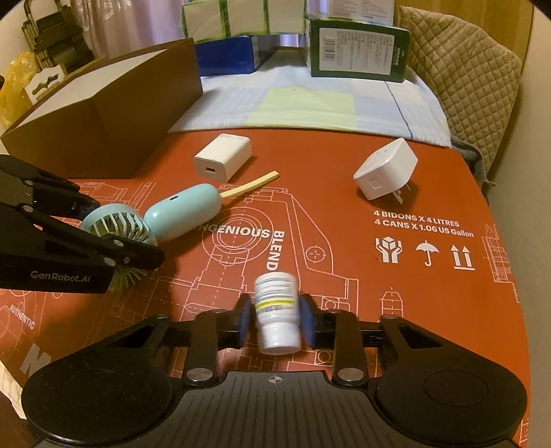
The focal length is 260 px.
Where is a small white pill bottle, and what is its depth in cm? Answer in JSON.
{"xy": [277, 310], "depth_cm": 12.0}
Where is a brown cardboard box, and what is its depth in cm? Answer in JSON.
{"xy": [103, 110], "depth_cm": 19.1}
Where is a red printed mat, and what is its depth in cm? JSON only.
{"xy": [413, 276], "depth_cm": 16.7}
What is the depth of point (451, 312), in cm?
14.5
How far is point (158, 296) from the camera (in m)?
0.171
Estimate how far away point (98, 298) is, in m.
0.168
